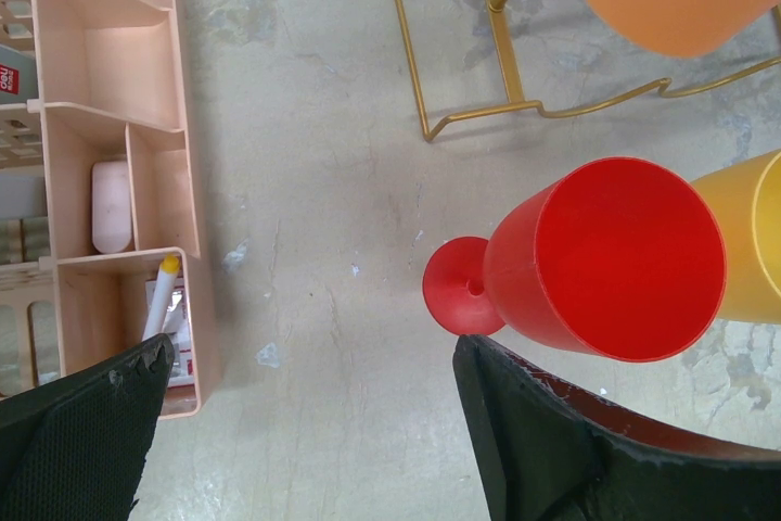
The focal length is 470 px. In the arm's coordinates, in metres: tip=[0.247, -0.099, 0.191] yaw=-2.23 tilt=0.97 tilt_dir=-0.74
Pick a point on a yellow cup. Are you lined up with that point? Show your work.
Yellow cup: at (751, 192)
Going straight down, the gripper lands at: (302, 335)
Error right in the image ≈ 0.180 m
Error up in the image ≈ 0.063 m
Image right, in the arm's axes = (cos(yaw), sin(yaw)) = (cos(-2.23), sin(-2.23)) = (-0.612, -0.790)
Image up, in the arm's axes = (-sin(yaw), cos(yaw)) = (0.790, -0.612)
Move = error right × image right + error up × image up = 0.180 × (-0.612, -0.790) + 0.063 × (0.790, -0.612) = (-0.060, -0.181) m
Goal = tip + move = (0.247, -0.099) + (-0.060, -0.181) = (0.187, -0.280) m
Distance to move = √((-0.060)² + (-0.181)²) = 0.191 m
Lined up (within 0.02 m)? 0.191 ≥ 0.02, so no
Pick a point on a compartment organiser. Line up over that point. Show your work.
Compartment organiser: at (99, 84)
Going straight down, the gripper lands at: (302, 335)
Error right in the image ≈ -0.134 m
Error up in the image ≈ 0.158 m
Image right, in the arm's axes = (cos(yaw), sin(yaw)) = (cos(-2.23), sin(-2.23)) = (-0.612, -0.790)
Image up, in the arm's axes = (-sin(yaw), cos(yaw)) = (0.790, -0.612)
Move = error right × image right + error up × image up = -0.134 × (-0.612, -0.790) + 0.158 × (0.790, -0.612) = (0.207, 0.009) m
Goal = tip + move = (0.247, -0.099) + (0.207, 0.009) = (0.454, -0.090) m
Distance to move = √(0.207² + 0.009²) = 0.207 m
Already lined up (within 0.02 m)? 0.207 ≥ 0.02, so no
